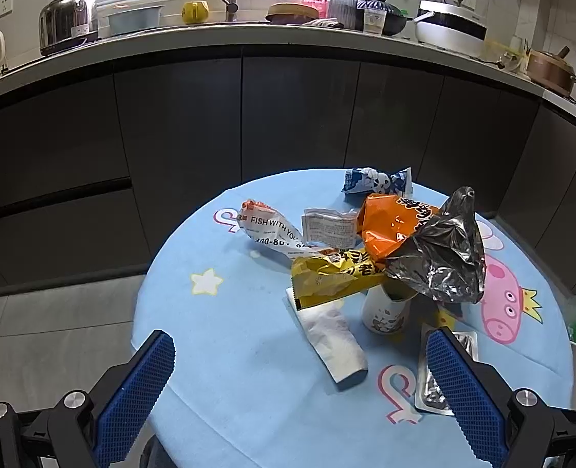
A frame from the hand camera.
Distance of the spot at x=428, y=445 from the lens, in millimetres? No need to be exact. 208 millimetres
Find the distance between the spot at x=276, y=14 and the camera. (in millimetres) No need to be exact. 905 millimetres
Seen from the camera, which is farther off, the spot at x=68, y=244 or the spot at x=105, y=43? the spot at x=68, y=244
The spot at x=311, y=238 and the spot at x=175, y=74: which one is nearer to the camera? the spot at x=311, y=238
